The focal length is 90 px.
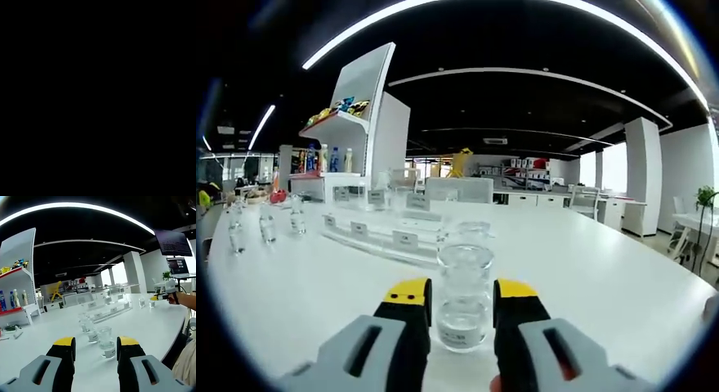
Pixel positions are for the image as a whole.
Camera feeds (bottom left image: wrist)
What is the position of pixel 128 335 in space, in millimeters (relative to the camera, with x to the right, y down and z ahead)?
(117, 157, 284)

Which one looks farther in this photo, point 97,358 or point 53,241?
point 53,241

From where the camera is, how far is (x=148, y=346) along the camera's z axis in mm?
190

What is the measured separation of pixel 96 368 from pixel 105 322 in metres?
0.300

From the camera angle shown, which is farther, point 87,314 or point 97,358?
point 87,314

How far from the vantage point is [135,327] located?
13.11 inches

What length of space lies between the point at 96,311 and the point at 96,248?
3813mm

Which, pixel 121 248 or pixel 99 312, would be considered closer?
pixel 99 312

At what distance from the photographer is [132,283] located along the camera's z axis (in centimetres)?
458.3

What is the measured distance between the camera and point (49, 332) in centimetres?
41.2

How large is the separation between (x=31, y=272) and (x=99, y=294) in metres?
2.224

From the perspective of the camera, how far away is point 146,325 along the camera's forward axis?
1.033ft

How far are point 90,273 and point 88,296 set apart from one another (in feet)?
15.115

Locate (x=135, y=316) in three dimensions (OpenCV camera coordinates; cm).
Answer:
(21.5, 12.5, 44.6)

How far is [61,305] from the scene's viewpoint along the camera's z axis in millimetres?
2362

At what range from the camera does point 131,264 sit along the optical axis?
433.1cm

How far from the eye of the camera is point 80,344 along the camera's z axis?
0.284 m

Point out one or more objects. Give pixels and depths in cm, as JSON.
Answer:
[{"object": "bottle", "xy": [106, 343], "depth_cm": 19.5}]
